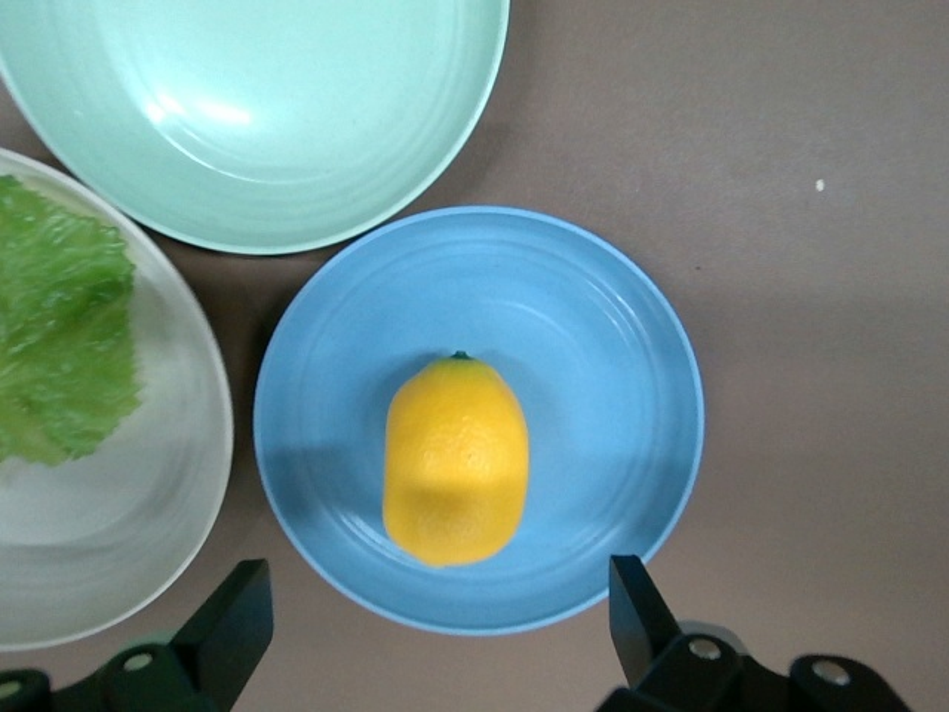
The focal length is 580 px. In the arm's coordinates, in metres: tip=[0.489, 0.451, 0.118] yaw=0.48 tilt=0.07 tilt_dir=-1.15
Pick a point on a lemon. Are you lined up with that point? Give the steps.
Lemon: pixel (455, 426)
Going straight down, the gripper lands at: (448, 491)
Error right in the image: about 0.004 m
Error up in the image: about 0.024 m
Image right, in the arm's axes = (cos(yaw), sin(yaw)) = (cos(0.48), sin(0.48)) = (0.887, 0.462)
Image up, in the arm's axes = (-sin(yaw), cos(yaw)) = (-0.462, 0.887)
Move = error right * image right + error up * image up = 0.004 * (0.887, 0.462) + 0.024 * (-0.462, 0.887) = (-0.008, 0.023) m
Goal = tip + move = (0.489, 0.451) + (-0.008, 0.023) = (0.481, 0.474) m
Distance to move = sqrt((-0.008)^2 + 0.023^2) = 0.024 m
Lined up (within 0.02 m)? 0.024 >= 0.02, so no
